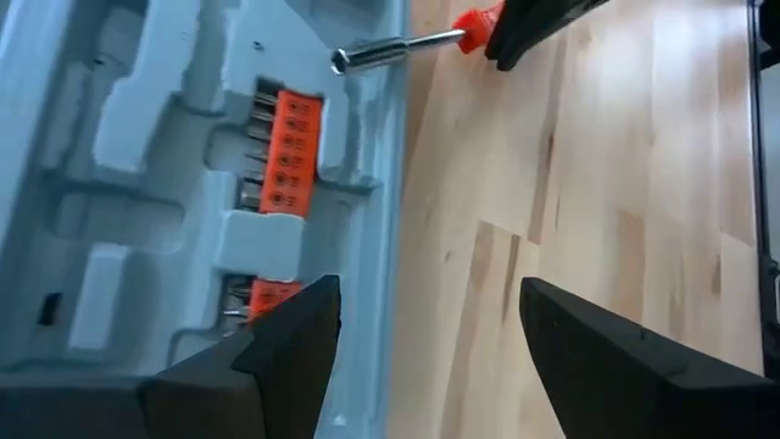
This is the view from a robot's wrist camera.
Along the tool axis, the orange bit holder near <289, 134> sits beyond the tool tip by 2.4 inches.
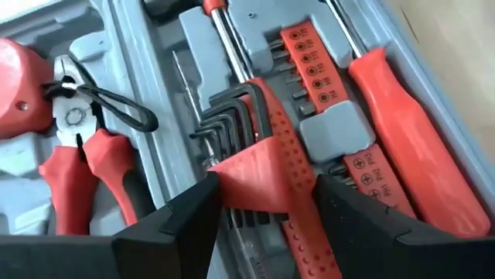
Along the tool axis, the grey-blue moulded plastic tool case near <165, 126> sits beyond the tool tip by 0.7 inches.
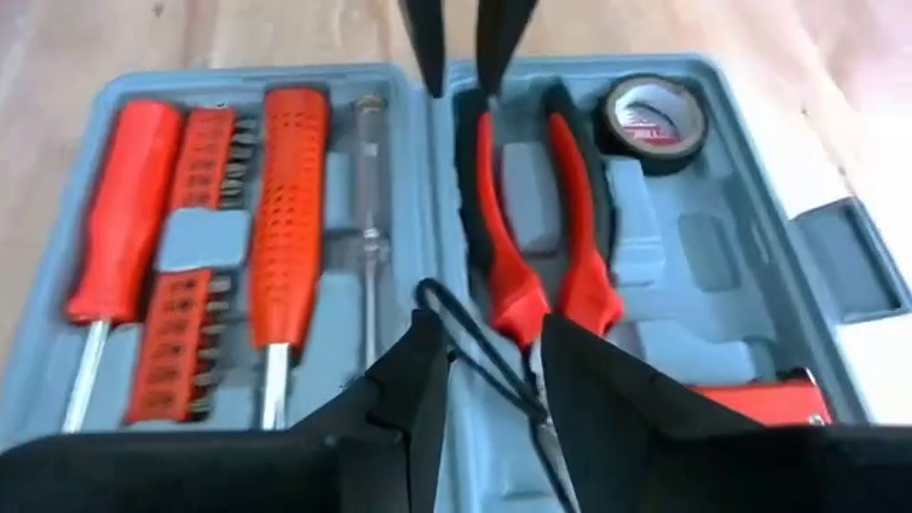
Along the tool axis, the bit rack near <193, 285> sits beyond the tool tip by 1.7 inches.
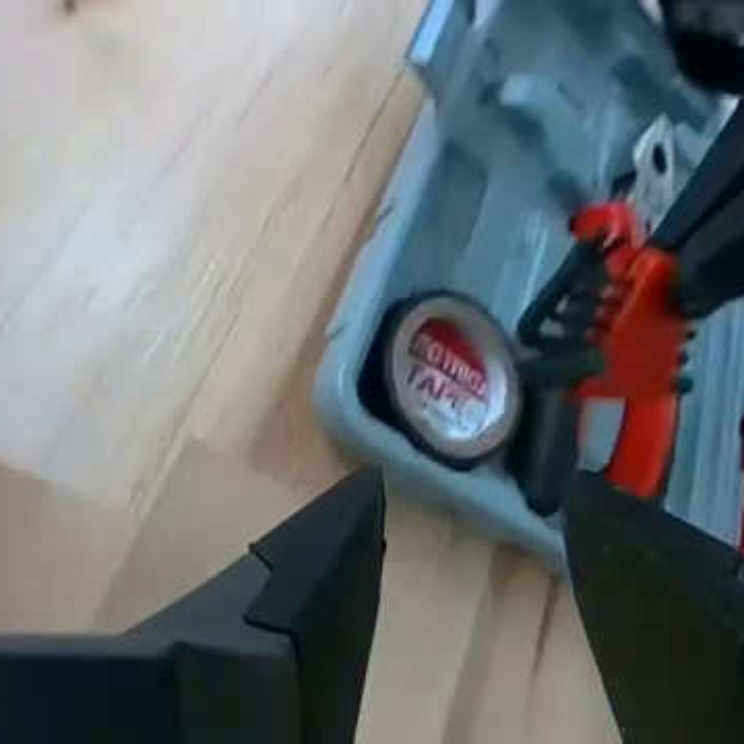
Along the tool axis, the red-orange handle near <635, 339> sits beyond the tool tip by 1.7 inches.
